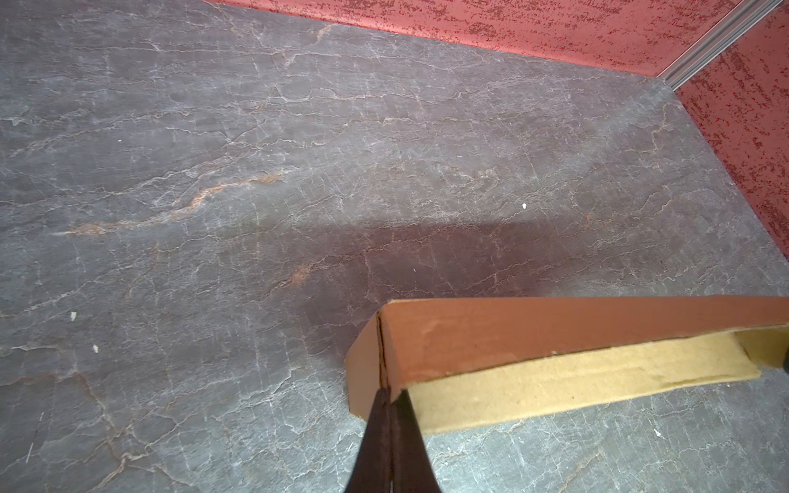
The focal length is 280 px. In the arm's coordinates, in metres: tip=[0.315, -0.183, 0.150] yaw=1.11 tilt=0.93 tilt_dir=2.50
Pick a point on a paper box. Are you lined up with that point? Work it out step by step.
Paper box: pixel (555, 337)
Spot straight below the gripper: (346, 394)
Gap right in the image ≈ 0.068 m
Gap up in the image ≈ 0.022 m
Image right, in the arm's axes = (cos(yaw), sin(yaw)) = (cos(1.11), sin(1.11)) = (0.445, 0.896)
Image up, in the arm's axes = (-sin(yaw), cos(yaw)) = (-0.896, 0.445)
Move = gap right × image right + gap up × image up = 0.068 × (0.445, 0.896) + 0.022 × (-0.896, 0.445) = (0.011, 0.071) m
Target = tip + move = (0.315, -0.183) + (0.011, 0.071) = (0.326, -0.112) m
Length of the move = √(0.011² + 0.071²) = 0.072 m
Lined up (within 0.02 m)? 0.072 ≥ 0.02, so no
